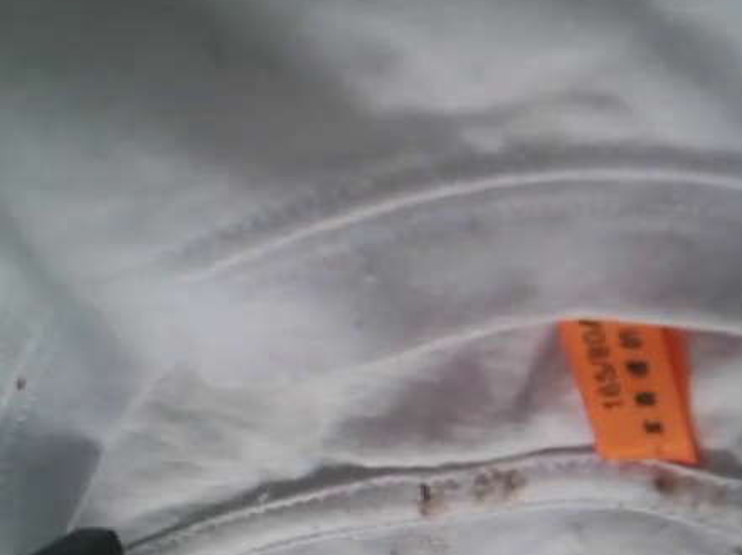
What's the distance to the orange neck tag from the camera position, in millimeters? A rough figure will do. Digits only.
119
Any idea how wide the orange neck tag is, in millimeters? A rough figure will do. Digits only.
15
